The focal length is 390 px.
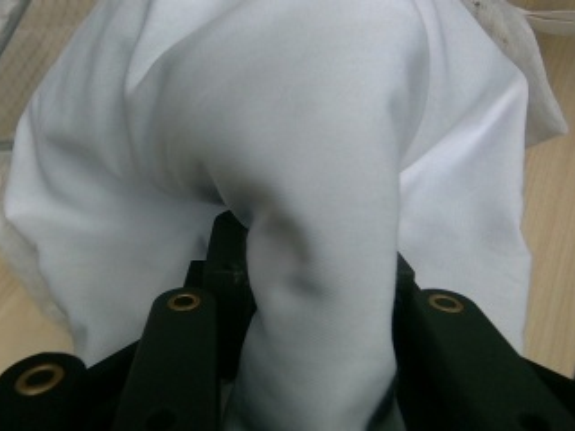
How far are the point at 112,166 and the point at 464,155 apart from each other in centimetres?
11.0

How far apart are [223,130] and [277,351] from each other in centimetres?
4.4

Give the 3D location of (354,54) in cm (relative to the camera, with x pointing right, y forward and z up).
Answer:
(1.2, 7.2, 2.9)

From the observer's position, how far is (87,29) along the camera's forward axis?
0.324 ft

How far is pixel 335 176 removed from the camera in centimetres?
6.8

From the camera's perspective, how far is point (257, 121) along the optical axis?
0.242 feet

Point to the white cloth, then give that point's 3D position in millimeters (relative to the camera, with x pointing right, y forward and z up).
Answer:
(281, 135), at (-1, 71, 15)

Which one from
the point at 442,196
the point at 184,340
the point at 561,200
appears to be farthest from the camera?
the point at 561,200

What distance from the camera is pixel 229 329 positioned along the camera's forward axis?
7.8 cm

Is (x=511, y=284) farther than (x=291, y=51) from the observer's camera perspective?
Yes

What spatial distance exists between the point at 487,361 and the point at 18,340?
192 millimetres

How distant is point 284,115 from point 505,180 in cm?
9.9

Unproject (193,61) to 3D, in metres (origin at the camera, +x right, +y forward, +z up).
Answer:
(-0.020, 0.081, 0.033)

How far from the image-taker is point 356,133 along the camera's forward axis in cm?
6.8

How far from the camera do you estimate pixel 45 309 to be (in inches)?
6.84

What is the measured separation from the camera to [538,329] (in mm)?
207

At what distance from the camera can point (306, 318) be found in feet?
0.226

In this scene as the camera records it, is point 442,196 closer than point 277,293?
No
